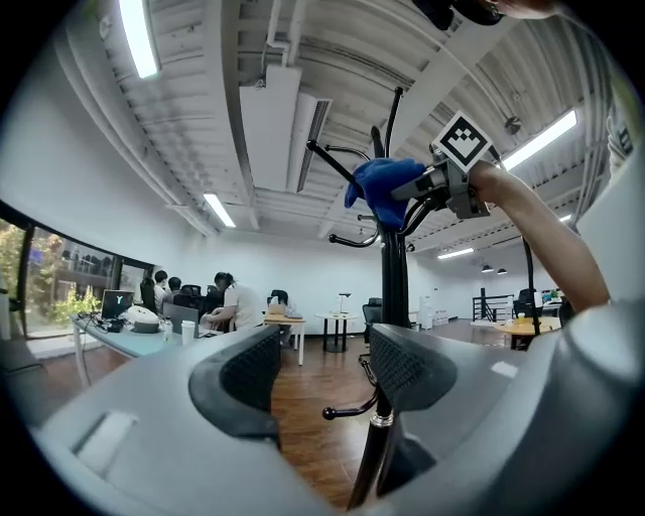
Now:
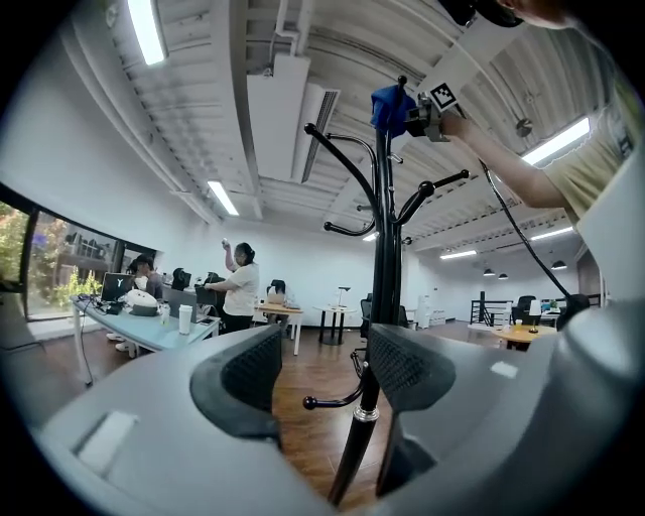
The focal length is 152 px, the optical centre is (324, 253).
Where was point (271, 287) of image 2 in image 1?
[272, 298]
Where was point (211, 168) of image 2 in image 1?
[206, 181]
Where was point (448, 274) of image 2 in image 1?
[447, 273]
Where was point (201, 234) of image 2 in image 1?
[198, 247]
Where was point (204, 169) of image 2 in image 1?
[199, 182]
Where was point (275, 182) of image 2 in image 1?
[270, 193]
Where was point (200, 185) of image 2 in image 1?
[195, 198]
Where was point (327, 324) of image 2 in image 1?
[329, 331]
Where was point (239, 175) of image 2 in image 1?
[234, 187]
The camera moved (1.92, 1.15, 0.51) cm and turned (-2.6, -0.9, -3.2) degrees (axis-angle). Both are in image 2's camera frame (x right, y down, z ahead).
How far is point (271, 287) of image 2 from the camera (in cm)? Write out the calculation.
In image 1: (272, 298)
Lens distortion: small
With the camera's turn undone = (272, 298) rotated by (2.6, 0.9, 3.2) degrees = (273, 288)
Parallax in x = 273 - 271 = 2 px, too small to triangulate
Estimated depth ~ 327.0 cm
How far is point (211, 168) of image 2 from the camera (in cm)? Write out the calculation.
In image 1: (206, 181)
Lens distortion: too large to triangulate
Estimated depth ~ 224.2 cm
